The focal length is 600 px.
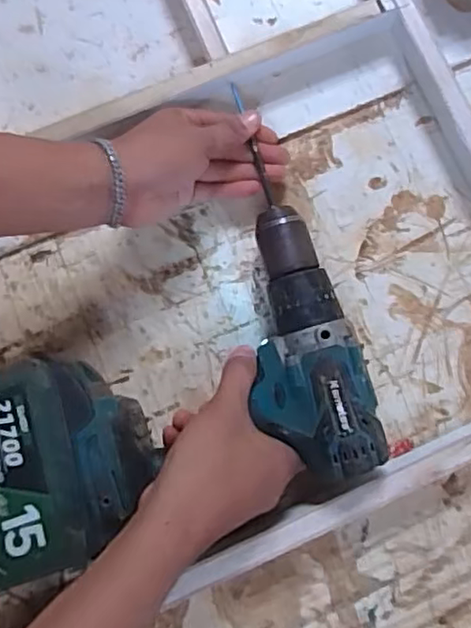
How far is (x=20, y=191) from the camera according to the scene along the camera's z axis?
1.215 ft

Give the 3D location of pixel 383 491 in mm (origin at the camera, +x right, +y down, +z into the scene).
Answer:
(107, 124, 446)

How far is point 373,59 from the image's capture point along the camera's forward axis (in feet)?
1.61

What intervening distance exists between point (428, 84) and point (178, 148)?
234 mm

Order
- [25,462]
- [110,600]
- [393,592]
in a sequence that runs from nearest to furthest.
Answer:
1. [110,600]
2. [25,462]
3. [393,592]

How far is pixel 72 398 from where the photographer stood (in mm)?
423

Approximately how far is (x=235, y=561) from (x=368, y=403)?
0.468ft

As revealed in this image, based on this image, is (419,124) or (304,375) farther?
(419,124)

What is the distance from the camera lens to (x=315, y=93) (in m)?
0.50

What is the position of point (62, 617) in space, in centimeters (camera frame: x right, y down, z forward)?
(-8.7, 15.3, 34.6)

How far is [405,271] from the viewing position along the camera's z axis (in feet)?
1.60

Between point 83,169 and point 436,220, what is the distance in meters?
0.29

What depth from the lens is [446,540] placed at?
1.564 feet

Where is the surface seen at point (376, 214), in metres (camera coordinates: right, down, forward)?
(0.120, -0.086, 0.490)

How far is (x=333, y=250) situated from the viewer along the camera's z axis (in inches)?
19.32

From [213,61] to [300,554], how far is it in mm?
391

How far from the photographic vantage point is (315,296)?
43.3 cm

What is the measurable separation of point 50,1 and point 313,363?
397mm

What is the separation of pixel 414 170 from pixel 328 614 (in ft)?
1.16

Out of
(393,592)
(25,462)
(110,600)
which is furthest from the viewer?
(393,592)

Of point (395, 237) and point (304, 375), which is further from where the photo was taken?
point (395, 237)

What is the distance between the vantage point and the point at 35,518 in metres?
0.41

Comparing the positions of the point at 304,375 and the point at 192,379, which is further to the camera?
the point at 192,379
